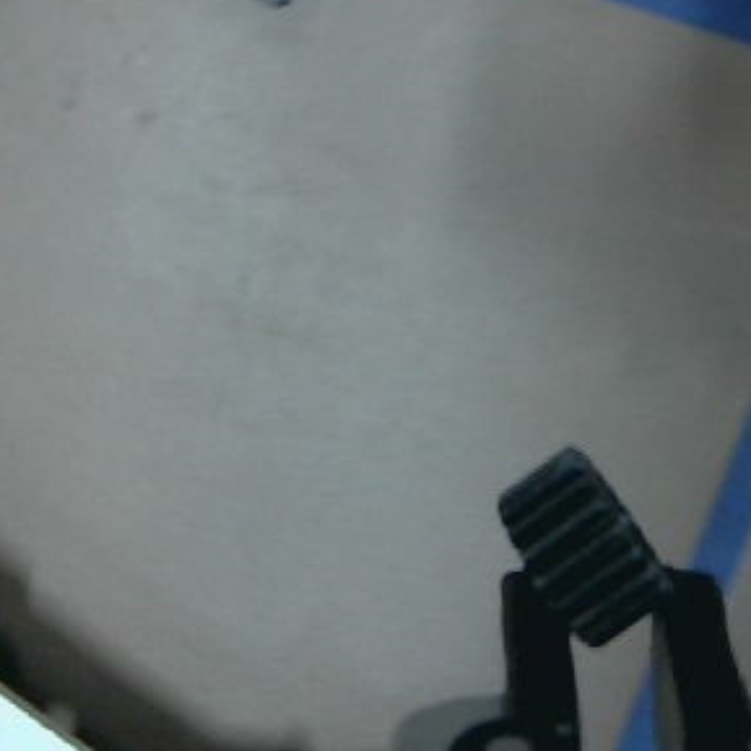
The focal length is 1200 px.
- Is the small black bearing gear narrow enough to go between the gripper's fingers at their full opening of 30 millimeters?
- yes
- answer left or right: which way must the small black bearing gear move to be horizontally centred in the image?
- left
